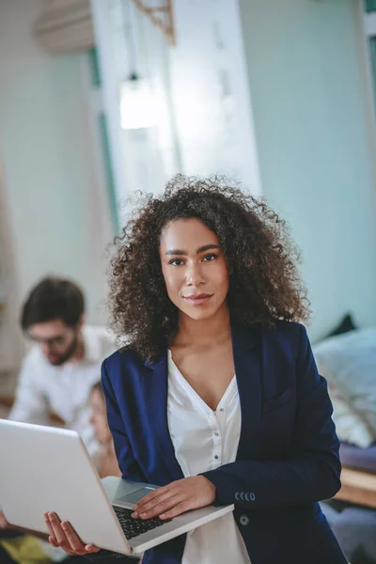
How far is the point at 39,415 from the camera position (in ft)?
10.8

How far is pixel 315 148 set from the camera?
3.20 meters

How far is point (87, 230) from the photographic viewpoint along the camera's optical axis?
480cm

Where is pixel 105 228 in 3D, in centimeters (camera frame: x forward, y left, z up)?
(472, 51, 33)

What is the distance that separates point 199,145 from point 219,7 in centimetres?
56

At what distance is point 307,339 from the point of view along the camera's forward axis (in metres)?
1.49

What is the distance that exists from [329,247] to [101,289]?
1.93m

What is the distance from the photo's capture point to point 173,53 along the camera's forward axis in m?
3.24

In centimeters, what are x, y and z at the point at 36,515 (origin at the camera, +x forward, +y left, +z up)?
(142, 28, -43)

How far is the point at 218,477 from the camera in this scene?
1377 millimetres

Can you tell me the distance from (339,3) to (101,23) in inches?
41.4

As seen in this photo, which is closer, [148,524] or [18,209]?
[148,524]

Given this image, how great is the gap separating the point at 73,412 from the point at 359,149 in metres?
1.71

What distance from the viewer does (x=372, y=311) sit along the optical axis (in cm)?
351

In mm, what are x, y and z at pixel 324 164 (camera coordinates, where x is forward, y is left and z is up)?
(3244, -580, 501)

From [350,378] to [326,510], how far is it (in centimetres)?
47

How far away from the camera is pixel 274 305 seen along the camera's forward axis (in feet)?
5.06

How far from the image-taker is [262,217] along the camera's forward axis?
1.60 m

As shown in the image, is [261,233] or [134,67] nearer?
[261,233]

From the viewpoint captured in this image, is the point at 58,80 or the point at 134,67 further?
the point at 58,80

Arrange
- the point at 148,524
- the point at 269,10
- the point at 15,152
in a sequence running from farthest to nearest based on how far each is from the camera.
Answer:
the point at 15,152
the point at 269,10
the point at 148,524

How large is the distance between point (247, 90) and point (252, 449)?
5.71ft

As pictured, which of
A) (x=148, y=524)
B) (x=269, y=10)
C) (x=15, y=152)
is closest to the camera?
(x=148, y=524)
